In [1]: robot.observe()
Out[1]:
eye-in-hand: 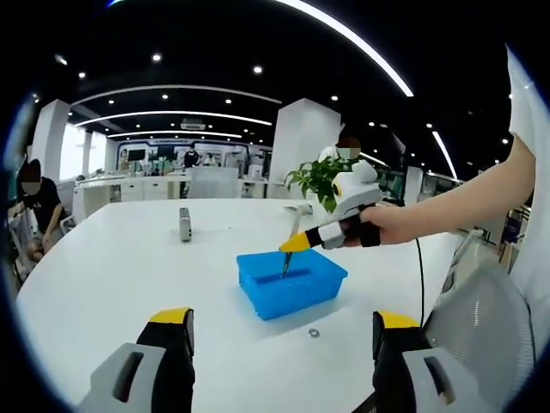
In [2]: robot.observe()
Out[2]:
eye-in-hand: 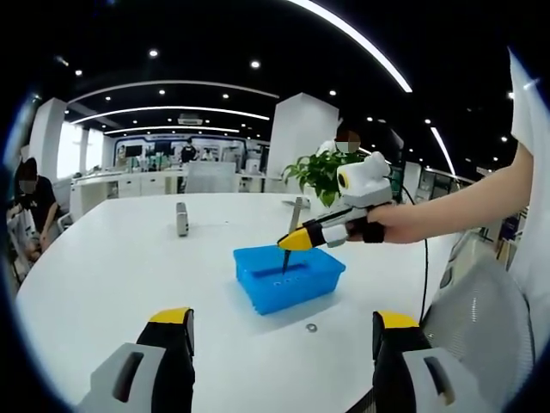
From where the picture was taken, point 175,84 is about 2326 mm away.
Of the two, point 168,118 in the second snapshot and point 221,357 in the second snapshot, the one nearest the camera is point 221,357 in the second snapshot.
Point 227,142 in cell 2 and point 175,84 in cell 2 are 2296 mm apart.
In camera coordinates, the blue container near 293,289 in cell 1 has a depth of 241 mm.
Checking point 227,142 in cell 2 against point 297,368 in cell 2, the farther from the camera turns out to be point 227,142 in cell 2.
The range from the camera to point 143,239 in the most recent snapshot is 383 mm.
